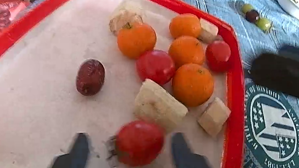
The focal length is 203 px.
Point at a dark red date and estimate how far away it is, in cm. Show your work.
Location: (89, 77)
Endpoints: (76, 74), (104, 80)
Size in pixels = sqrt((104 - 76)^2 + (80 - 74)^2) = 29 px
True size ≈ 2.1 cm
Distance from the camera = focal length * true size / size in pixels = 203 * 2.1 / 29 = 14.7 cm
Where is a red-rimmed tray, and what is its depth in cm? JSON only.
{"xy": [234, 80], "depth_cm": 17.5}
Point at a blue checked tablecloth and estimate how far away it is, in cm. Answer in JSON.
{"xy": [279, 40], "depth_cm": 29.8}
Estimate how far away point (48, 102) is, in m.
0.141
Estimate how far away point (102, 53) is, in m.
0.184
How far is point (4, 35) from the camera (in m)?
0.139
